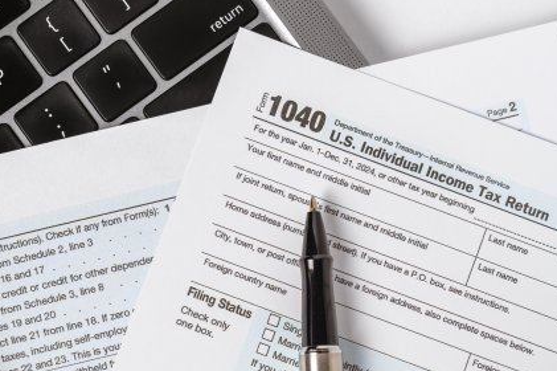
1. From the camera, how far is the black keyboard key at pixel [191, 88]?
0.383 metres
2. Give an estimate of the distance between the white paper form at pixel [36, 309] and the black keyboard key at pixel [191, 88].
0.073 metres
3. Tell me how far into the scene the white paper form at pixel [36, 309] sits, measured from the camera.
0.386 metres
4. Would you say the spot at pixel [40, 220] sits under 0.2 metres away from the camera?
no
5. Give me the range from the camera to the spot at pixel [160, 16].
0.377 metres
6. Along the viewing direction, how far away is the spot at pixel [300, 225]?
0.388 metres
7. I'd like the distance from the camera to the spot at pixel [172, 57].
0.378 metres
